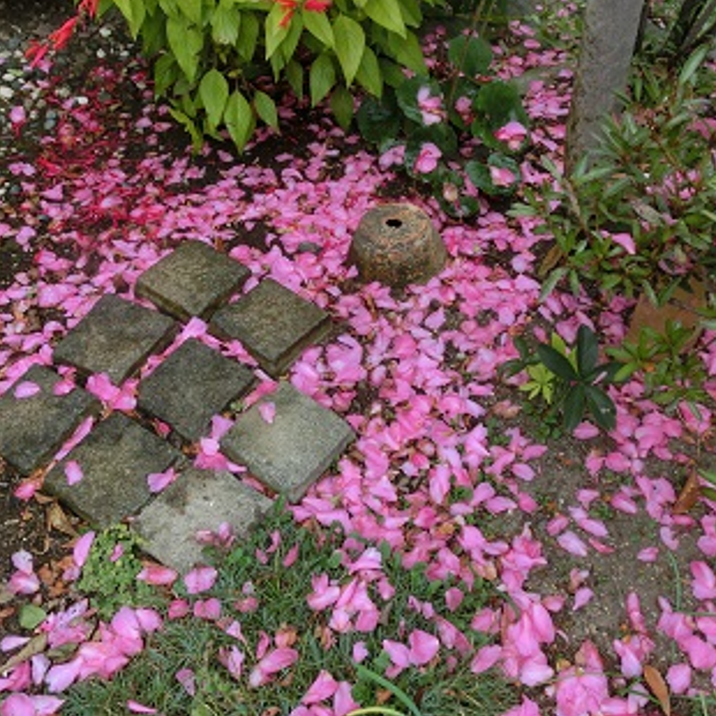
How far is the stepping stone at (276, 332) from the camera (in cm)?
152.3
